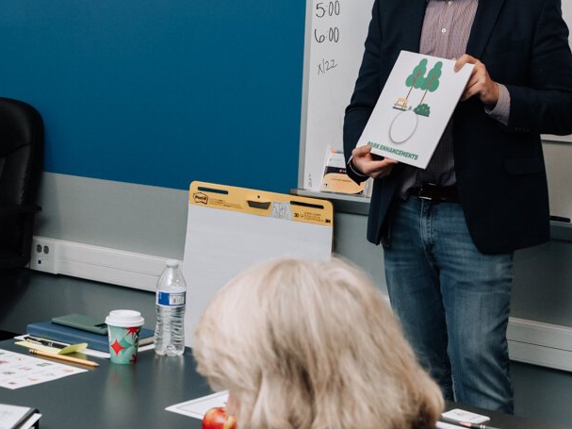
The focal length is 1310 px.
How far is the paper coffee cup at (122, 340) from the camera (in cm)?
288.7
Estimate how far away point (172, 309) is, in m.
2.967
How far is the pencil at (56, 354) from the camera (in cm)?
289.8
